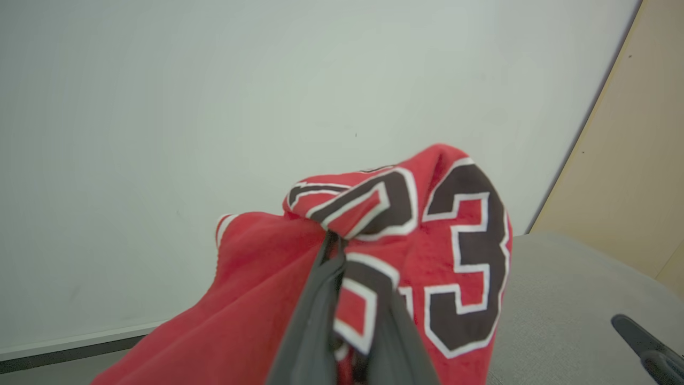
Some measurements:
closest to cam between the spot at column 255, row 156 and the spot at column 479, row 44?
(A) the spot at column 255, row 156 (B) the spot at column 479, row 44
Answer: (A) the spot at column 255, row 156
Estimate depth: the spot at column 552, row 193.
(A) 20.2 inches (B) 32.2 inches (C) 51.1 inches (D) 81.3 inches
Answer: (C) 51.1 inches
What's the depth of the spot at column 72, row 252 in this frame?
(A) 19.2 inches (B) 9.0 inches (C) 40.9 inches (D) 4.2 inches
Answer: (A) 19.2 inches
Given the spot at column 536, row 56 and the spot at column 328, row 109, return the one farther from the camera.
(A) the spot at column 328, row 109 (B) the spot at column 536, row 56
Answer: (B) the spot at column 536, row 56
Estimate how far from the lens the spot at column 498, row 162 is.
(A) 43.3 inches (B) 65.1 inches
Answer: (A) 43.3 inches
